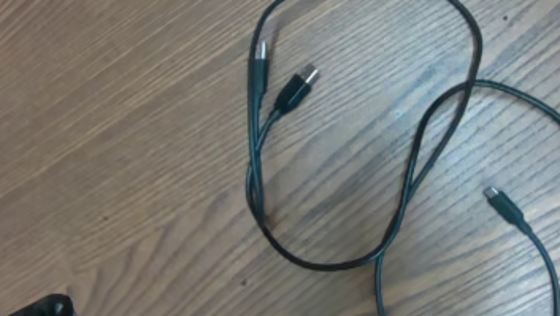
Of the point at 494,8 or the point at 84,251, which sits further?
the point at 84,251

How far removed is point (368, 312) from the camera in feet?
1.192

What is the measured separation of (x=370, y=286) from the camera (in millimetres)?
364

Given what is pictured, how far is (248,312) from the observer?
386 millimetres

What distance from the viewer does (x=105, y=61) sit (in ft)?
1.387

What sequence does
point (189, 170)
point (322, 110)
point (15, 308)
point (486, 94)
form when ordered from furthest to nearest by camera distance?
point (15, 308) → point (189, 170) → point (322, 110) → point (486, 94)

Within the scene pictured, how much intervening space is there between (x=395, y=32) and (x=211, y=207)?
0.187 metres

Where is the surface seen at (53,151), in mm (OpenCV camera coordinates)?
(-179, -5, 431)

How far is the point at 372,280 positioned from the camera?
1.192ft

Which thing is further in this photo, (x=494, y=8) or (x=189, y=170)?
(x=189, y=170)

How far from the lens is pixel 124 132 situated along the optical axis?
0.416 m

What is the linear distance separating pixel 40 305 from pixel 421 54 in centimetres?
32.0

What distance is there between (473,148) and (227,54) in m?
0.195

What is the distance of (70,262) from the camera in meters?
0.424

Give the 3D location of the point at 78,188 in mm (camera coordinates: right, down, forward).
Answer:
(-157, 23, 424)

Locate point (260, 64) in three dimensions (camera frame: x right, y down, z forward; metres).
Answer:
(-0.013, -0.069, 0.383)

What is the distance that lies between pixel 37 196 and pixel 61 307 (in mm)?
371

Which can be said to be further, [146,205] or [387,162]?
[146,205]

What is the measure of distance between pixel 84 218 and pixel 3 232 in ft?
0.238

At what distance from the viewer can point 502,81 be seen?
34.6 centimetres

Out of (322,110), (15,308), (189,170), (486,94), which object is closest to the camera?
(486,94)

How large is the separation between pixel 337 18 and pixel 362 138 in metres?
0.091

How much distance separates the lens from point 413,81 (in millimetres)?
361
